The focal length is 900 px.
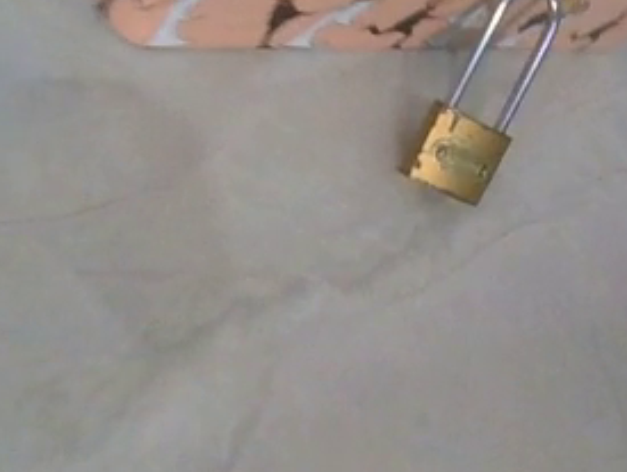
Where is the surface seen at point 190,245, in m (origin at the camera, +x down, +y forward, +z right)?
(0.003, 0.247, -0.033)

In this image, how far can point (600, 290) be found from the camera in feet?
1.091

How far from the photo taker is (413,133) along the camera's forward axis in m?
0.309

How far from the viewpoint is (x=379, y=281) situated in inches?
10.93

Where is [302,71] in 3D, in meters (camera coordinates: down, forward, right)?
(-0.051, 0.293, -0.003)

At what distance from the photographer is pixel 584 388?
30.9 centimetres

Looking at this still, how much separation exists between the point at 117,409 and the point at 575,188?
0.206m

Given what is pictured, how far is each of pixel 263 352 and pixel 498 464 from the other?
0.088m

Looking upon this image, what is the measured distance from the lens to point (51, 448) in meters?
0.208

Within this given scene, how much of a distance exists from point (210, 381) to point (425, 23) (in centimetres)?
14.3

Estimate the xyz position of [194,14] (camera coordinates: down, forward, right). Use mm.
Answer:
(-60, 254, -32)

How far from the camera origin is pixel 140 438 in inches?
8.63

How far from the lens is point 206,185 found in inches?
10.12

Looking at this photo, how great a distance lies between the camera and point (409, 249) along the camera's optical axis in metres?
0.289

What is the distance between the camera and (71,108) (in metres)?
0.244

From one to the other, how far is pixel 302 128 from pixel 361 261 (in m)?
0.045

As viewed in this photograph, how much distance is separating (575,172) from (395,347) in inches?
4.96

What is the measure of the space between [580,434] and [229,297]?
0.448ft
